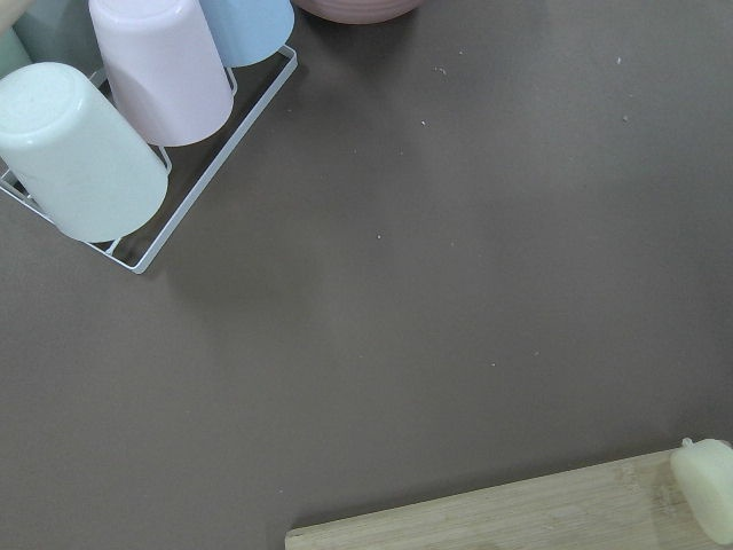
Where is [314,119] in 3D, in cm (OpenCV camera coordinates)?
(-4.5, -13.5, 45.3)

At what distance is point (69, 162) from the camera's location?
273mm

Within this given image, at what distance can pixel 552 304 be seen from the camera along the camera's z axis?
0.425 meters

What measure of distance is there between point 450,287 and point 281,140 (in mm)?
186

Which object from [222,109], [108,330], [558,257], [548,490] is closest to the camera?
[222,109]

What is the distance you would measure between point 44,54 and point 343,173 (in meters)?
0.219

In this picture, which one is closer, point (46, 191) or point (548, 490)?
point (46, 191)

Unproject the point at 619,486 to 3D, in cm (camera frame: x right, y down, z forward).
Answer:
(17.8, 14.7, 37.5)

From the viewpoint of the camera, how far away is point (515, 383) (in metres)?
0.407

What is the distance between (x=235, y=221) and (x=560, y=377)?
282mm

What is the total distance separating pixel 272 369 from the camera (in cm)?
39.8

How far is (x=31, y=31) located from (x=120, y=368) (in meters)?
0.228

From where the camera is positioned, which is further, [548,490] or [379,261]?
[379,261]

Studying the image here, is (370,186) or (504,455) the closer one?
(504,455)

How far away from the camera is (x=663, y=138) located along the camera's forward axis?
468 millimetres

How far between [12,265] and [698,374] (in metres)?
0.539

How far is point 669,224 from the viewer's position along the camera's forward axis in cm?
44.8

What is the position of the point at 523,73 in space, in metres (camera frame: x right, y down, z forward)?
(0.140, -0.183, 0.476)

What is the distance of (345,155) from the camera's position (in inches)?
17.56

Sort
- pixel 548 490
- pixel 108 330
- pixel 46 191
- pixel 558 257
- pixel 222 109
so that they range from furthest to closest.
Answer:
pixel 558 257, pixel 108 330, pixel 548 490, pixel 222 109, pixel 46 191

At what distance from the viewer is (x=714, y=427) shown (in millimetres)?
408

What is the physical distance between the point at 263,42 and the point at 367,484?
31.4 centimetres

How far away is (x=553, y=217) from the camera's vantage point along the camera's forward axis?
0.443 meters
